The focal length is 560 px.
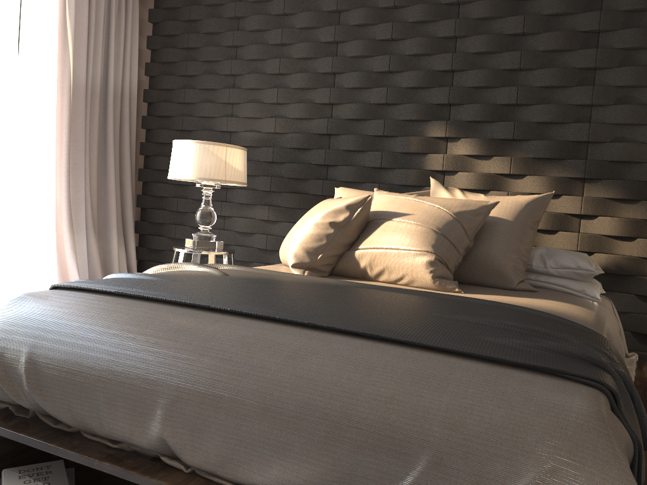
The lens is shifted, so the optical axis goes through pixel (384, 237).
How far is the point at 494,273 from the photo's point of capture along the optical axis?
8.09 ft

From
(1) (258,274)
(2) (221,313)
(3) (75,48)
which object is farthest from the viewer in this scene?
(3) (75,48)

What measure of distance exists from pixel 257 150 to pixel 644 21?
2.49m

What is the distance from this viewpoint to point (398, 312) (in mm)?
1627

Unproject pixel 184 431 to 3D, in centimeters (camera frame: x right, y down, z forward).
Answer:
(-47, 45, 129)

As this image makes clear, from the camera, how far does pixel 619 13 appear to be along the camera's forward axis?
9.69 ft

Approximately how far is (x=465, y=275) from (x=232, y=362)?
1.40m

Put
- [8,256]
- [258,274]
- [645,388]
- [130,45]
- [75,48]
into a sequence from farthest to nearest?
[130,45]
[75,48]
[8,256]
[645,388]
[258,274]

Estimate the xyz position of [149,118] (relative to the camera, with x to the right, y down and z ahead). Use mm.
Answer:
(-1772, -894, 4191)

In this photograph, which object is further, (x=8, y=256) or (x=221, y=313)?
(x=8, y=256)

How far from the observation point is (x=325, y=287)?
6.49 feet

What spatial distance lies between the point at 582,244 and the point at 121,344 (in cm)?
237

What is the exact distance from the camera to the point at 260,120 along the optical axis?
151 inches

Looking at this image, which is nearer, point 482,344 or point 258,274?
point 482,344

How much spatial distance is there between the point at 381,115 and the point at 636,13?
152 cm

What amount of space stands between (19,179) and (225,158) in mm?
1313

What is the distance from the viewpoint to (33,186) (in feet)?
11.4

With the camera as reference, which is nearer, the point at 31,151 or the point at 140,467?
the point at 140,467

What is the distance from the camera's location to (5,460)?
1686 mm

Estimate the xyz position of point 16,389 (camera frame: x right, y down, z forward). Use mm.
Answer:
(-1002, 414, 1510)

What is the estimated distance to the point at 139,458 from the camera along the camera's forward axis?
4.51 ft

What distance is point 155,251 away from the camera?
13.8ft

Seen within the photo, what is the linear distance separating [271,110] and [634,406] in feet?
10.1
